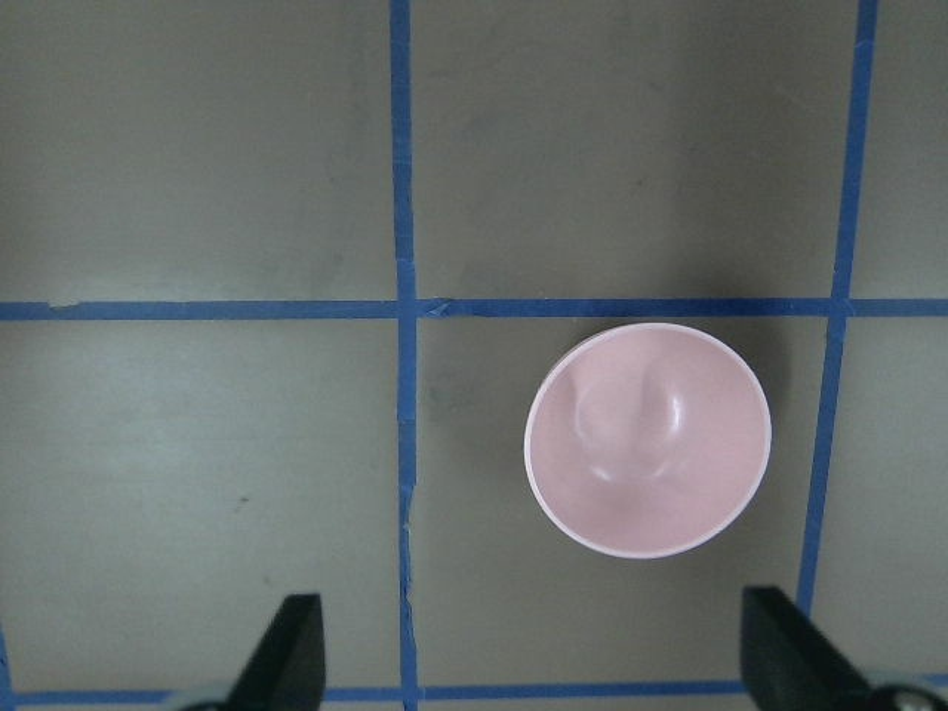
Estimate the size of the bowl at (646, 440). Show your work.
Real size ≈ 12.3 cm
Edges: (525, 440), (769, 440)
Size in the image = 769 − 525 = 244 px
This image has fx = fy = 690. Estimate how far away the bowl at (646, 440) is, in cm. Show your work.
Distance from the camera = focal length × real size / size in the image = 690 × 12.3 / 244 = 34.8 cm
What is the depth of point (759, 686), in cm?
13.7
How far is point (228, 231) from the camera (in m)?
0.357
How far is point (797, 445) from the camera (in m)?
0.391
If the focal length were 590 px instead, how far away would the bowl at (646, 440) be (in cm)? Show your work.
Distance from the camera = focal length × real size / size in the image = 590 × 12.3 / 244 = 29.7 cm
